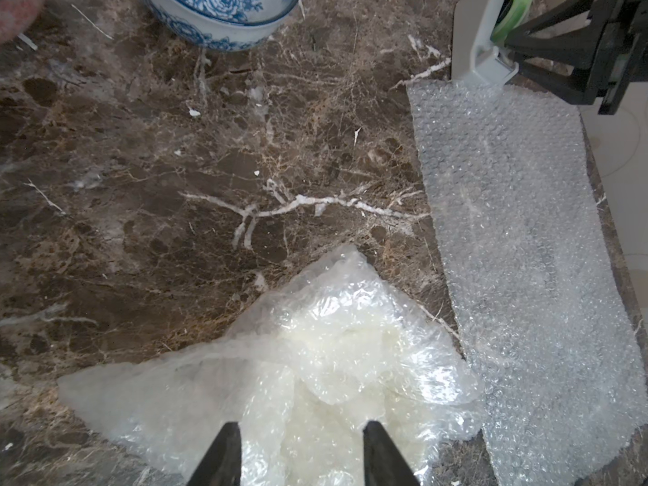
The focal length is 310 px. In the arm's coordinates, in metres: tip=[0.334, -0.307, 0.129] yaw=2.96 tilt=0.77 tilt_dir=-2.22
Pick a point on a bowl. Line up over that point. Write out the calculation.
Bowl: at (221, 23)
Where the gripper would land: (230, 385)
Offset right in the image: about -0.025 m
Offset up in the image: about 0.191 m
Image right, in the arm's axes = (cos(yaw), sin(yaw)) = (cos(2.96), sin(2.96)) = (-0.984, 0.181)
Image up, in the arm's axes = (-sin(yaw), cos(yaw)) = (-0.181, -0.984)
Move = offset right * image right + offset up * image up = -0.025 * (-0.984, 0.181) + 0.191 * (-0.181, -0.984) = (-0.010, -0.192) m
Target = tip + move = (0.334, -0.307) + (-0.010, -0.192) = (0.324, -0.499) m
Length of the move = sqrt((-0.010)^2 + (-0.192)^2) = 0.192 m
Lined up before moving (within 0.02 m)? 0.192 >= 0.02, so no
